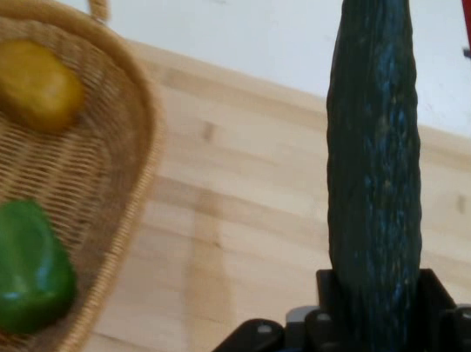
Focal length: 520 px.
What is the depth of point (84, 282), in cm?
38.6
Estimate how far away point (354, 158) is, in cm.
16.0
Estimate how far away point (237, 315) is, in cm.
42.4
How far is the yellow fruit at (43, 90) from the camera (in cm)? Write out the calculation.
True span ~ 6.9 cm
Opposite edges: (43, 45), (43, 132)
Apparent span = 132 - 45 = 87 px
Depth = focal length * true span / apparent span = 520 * 6.9 / 87 = 41.2 cm
